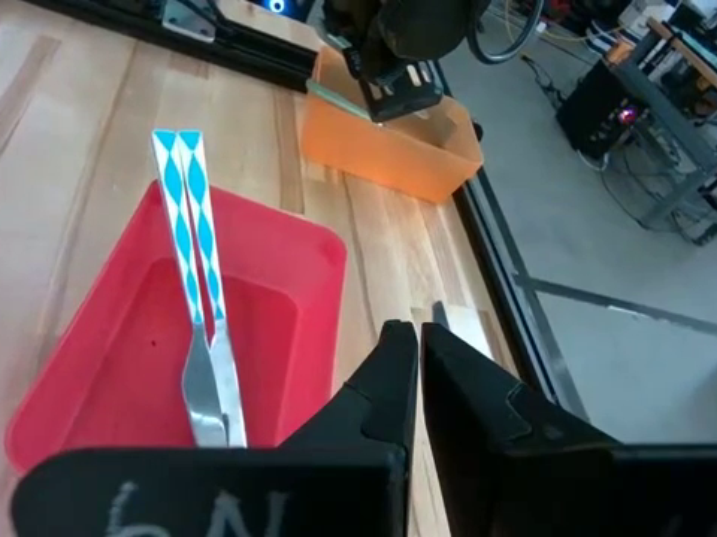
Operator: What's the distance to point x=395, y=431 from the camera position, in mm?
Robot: 61 mm, roughly.
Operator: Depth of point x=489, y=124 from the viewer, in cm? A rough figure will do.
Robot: Around 286 cm.
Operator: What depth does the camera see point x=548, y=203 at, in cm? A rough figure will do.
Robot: It's 253 cm away.
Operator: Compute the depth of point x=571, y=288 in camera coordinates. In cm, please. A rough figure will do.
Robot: It's 211 cm away.
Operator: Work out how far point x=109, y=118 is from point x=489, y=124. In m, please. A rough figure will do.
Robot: roughly 2.75 m
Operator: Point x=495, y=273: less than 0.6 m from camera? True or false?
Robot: true
